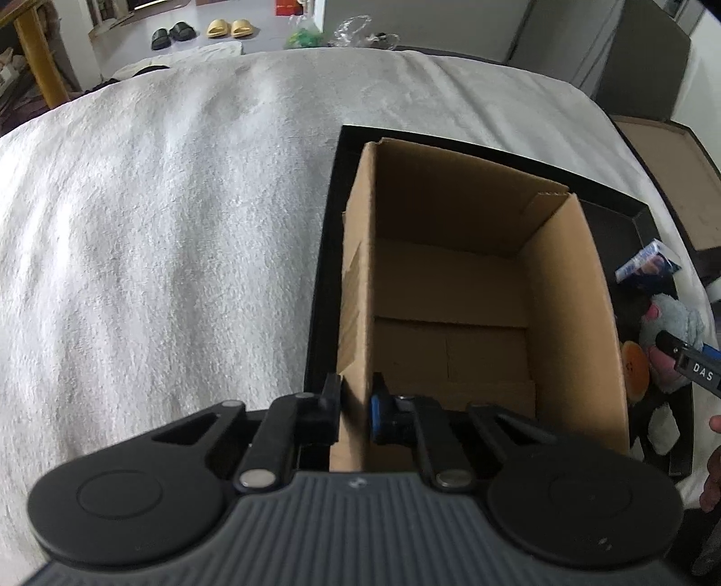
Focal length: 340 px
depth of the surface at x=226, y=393 20.3 cm
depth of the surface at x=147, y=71 68.8 cm
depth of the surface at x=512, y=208 20.1 cm
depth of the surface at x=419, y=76 38.6 cm
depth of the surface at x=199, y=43 114.1 cm
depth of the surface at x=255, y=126 31.4 cm
